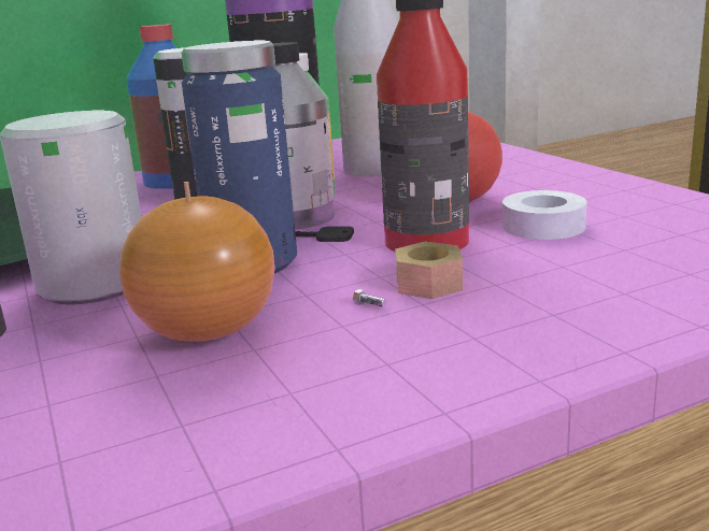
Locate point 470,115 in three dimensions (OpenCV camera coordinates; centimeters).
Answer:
(9.1, -11.8, 58.3)

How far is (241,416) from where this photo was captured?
328 mm

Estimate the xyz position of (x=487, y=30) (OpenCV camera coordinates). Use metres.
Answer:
(0.463, -0.817, 2.577)

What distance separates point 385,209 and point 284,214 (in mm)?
75

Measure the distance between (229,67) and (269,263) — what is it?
12.6 centimetres

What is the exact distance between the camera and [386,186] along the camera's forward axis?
0.502 metres

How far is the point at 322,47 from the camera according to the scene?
44.18 inches

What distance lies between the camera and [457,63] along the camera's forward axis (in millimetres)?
470

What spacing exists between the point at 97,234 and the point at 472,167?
0.280 meters

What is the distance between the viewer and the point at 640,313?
40.1 centimetres

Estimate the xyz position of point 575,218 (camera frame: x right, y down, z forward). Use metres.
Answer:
(0.152, -0.032, 0.516)

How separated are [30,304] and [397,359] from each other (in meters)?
0.247

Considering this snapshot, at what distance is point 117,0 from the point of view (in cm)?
97.5

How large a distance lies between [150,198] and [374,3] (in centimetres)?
27.3

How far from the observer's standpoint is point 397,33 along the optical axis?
1.546 feet

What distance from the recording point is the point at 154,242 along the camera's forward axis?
1.192ft

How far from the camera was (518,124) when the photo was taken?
2.627 m
